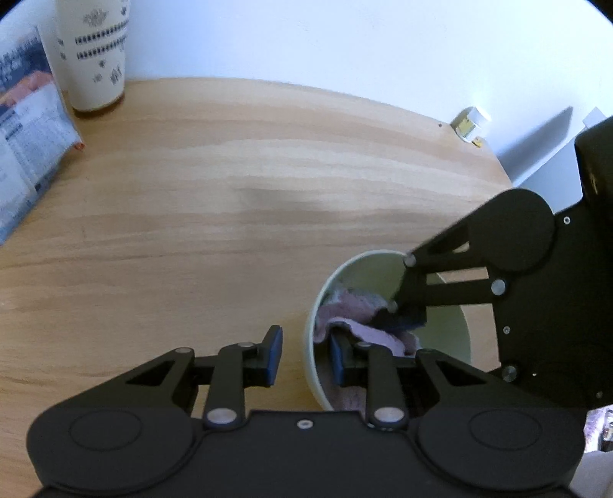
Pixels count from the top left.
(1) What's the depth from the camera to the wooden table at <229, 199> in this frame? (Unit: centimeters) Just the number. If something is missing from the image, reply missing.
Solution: 23.5
